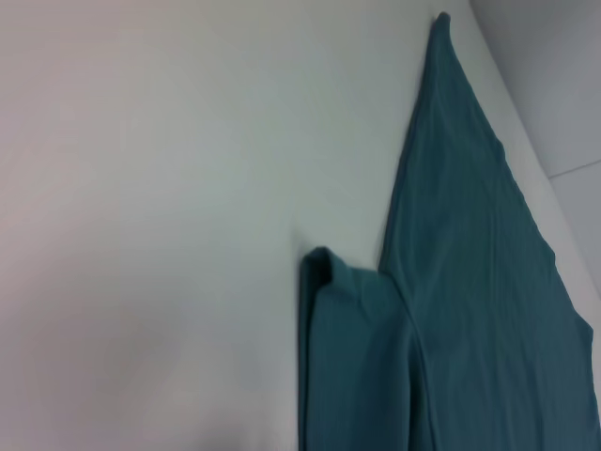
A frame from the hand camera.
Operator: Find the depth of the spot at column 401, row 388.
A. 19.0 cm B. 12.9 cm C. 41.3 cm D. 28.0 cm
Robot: D
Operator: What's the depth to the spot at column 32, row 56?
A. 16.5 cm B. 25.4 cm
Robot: A
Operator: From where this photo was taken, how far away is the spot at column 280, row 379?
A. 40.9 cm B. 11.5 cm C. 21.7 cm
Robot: C
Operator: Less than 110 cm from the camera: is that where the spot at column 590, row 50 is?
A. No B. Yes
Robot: B
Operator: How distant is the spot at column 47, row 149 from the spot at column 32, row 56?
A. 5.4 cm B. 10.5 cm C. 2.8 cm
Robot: C
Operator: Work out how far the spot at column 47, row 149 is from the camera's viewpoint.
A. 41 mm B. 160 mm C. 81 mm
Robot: B
